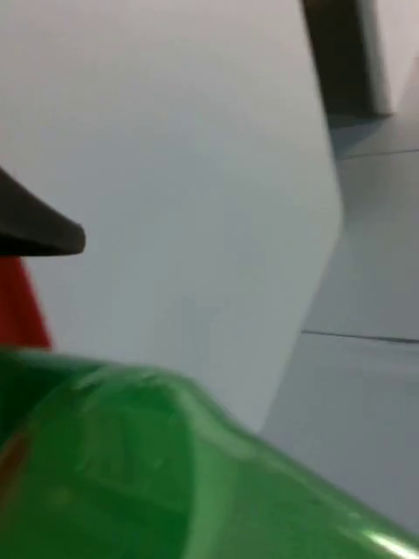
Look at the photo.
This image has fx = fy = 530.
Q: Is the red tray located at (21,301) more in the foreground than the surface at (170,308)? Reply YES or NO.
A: YES
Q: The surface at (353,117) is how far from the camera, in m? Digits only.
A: 0.971
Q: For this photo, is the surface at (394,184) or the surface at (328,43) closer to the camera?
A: surface at (394,184)
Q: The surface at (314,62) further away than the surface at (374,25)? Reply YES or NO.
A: YES
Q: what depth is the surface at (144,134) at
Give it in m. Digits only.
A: 0.348
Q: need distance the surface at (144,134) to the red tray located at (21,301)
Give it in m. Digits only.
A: 0.148
